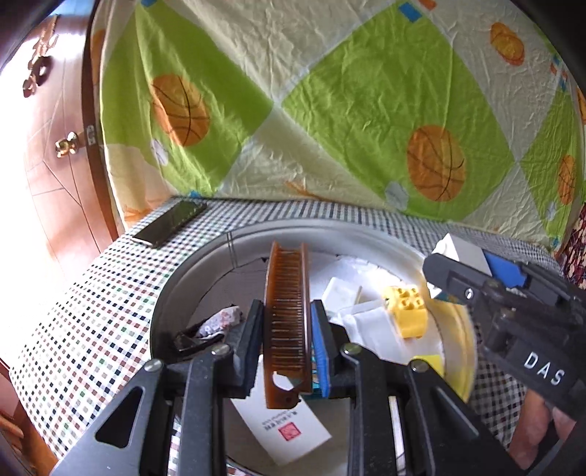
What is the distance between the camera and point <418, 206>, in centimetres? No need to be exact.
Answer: 42 cm
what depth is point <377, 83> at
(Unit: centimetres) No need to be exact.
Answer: 27 cm
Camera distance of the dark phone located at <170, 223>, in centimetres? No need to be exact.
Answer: 37 cm
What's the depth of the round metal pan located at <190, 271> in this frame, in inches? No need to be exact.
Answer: 8 in
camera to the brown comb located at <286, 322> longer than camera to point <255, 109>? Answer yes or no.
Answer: no
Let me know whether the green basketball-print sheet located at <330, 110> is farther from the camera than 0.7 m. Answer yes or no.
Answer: no
